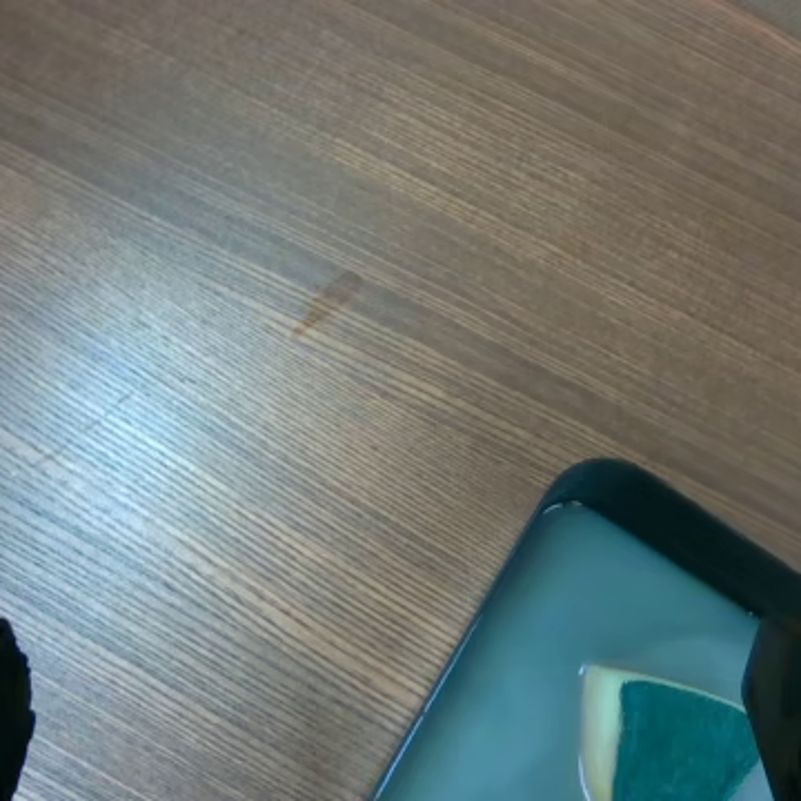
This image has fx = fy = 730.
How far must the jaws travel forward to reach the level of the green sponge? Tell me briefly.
Looks like 85 mm.
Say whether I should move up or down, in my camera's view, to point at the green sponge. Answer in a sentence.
Shift down.
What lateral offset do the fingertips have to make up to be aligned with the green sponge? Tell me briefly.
Estimate: 88 mm to the right.
